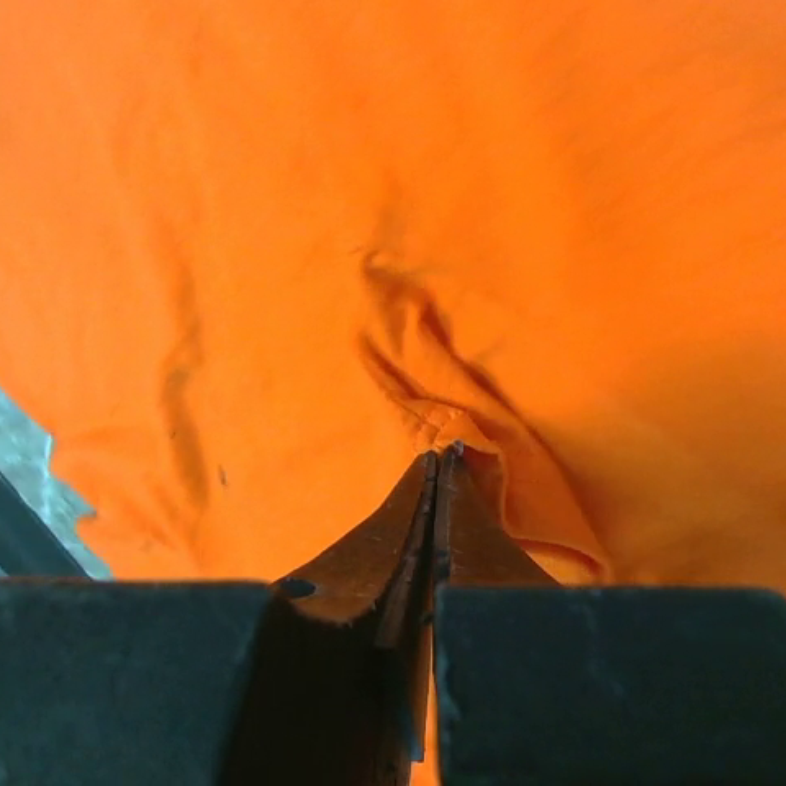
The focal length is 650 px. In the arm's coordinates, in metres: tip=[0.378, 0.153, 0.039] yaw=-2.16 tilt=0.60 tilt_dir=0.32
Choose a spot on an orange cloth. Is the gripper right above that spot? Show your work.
Orange cloth: at (271, 249)
Where the gripper would land: (471, 437)
Offset right in the picture ≈ -0.065 m
Offset up in the picture ≈ 0.037 m
Picture right, in the arm's axes = (cos(yaw), sin(yaw)) = (cos(-2.16), sin(-2.16)) = (-0.556, -0.831)
Picture up, in the arm's axes = (-sin(yaw), cos(yaw)) = (0.831, -0.556)
Move = offset right · picture right + offset up · picture up = -0.065 · (-0.556, -0.831) + 0.037 · (0.831, -0.556) = (0.067, 0.033) m
New position = tip + move = (0.378, 0.153) + (0.067, 0.033) = (0.445, 0.186) m
Distance to move = √(0.067² + 0.033²) = 0.075 m
Lined up (within 0.02 m)? 0.075 ≥ 0.02, so no
